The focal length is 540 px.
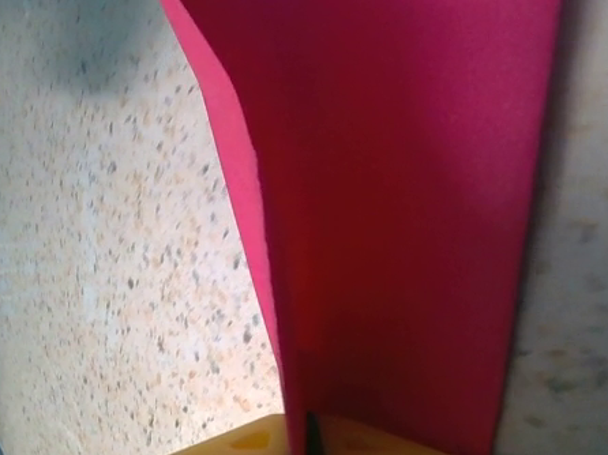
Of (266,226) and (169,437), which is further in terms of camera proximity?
(169,437)

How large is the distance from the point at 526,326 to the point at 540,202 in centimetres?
1.6

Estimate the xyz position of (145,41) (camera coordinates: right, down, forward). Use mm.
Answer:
(-42, -49, 142)

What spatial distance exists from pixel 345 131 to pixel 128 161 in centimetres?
9.7

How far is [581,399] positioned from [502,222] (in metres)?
0.02

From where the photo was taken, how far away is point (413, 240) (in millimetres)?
75

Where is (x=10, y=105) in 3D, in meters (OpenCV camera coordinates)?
(-0.143, -0.059, 0.257)

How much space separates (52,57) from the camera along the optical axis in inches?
7.96

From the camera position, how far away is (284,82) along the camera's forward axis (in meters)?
0.08

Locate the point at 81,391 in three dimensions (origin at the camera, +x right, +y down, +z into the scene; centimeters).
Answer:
(-9.2, 6.8, 21.6)

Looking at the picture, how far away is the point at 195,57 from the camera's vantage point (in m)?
0.12

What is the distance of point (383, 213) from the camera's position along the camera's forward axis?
7.8 centimetres

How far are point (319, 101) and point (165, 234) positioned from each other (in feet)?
0.25

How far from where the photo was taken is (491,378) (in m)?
0.07

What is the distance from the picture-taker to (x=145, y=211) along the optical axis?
15.2 centimetres

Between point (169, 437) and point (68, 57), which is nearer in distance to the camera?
point (169, 437)

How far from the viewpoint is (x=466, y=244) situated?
7.0 centimetres

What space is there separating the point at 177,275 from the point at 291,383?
74mm

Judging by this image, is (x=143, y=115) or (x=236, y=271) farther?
(x=143, y=115)

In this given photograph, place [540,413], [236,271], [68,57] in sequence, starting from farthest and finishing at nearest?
[68,57] > [236,271] > [540,413]

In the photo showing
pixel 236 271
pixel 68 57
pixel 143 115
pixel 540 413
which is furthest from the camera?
pixel 68 57

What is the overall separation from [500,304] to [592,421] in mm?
17

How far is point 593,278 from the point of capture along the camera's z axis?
62 millimetres
